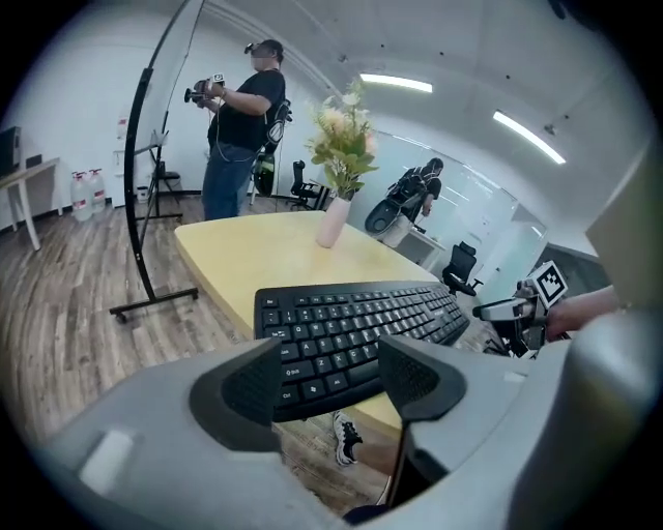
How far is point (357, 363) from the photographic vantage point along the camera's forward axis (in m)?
0.162

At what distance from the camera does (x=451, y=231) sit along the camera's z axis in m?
2.814

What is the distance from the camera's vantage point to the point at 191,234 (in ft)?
0.833

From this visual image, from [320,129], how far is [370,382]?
16.24 inches

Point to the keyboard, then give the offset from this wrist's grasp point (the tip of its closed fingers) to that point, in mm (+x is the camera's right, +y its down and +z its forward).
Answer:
(351, 331), offset (19, 36, 83)

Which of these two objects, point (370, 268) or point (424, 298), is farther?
point (370, 268)

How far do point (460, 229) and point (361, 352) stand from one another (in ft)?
12.444

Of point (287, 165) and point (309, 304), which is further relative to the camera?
point (287, 165)

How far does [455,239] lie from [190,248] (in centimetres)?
389.7

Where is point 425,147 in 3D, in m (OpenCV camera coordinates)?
(2.087, -2.593, 2.690)

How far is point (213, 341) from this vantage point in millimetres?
775

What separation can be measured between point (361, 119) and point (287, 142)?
12.966ft

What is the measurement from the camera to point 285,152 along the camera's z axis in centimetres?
316.9

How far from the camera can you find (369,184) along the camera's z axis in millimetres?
3520

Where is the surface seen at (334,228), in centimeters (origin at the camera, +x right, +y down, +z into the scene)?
(0.7, -9.2, 39.9)

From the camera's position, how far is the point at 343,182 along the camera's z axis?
34.9 cm

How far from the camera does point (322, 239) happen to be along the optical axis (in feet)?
1.366
